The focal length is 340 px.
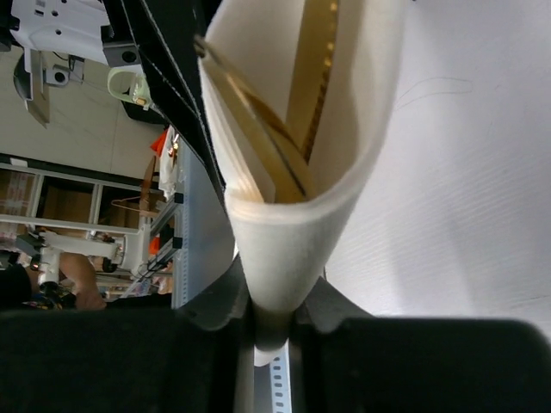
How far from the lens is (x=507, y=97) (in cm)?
25.0

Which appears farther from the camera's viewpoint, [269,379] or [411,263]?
[269,379]

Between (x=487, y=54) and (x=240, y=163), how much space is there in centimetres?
29.1

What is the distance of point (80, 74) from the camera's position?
2.678ft

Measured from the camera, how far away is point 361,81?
0.218 feet

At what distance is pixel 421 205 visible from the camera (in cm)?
29.9

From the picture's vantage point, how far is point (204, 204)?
0.750 m

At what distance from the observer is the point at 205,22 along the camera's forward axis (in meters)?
0.110

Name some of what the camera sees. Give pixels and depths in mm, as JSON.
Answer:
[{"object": "napkin", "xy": [284, 249], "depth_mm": 68}]

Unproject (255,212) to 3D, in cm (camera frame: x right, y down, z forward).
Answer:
(-0.4, 0.0, 6.4)

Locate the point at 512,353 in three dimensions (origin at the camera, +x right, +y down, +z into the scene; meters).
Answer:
(0.022, 0.013, 0.031)

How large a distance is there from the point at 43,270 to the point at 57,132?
198.4 centimetres

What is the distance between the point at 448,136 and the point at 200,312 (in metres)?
0.281

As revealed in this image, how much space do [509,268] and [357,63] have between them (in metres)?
0.233

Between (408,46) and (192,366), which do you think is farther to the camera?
(408,46)

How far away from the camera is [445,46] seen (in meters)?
0.301

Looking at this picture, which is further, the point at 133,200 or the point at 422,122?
the point at 133,200

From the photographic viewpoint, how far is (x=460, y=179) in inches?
10.70
